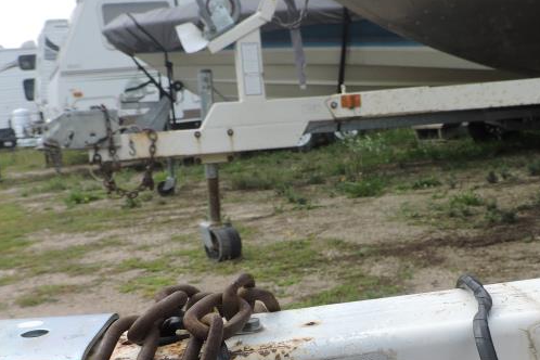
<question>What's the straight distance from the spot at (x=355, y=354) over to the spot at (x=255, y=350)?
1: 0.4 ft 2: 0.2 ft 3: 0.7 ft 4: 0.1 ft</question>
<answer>3</answer>
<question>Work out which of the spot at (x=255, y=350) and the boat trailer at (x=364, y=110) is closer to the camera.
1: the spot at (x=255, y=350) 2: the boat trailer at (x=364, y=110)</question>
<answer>1</answer>
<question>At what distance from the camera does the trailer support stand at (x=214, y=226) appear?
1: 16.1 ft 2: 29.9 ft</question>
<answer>1</answer>
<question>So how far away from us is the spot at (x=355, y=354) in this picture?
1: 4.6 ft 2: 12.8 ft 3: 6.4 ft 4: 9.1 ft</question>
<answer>3</answer>
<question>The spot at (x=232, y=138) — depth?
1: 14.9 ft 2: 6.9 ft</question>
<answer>1</answer>
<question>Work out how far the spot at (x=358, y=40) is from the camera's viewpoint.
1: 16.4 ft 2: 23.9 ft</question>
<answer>2</answer>
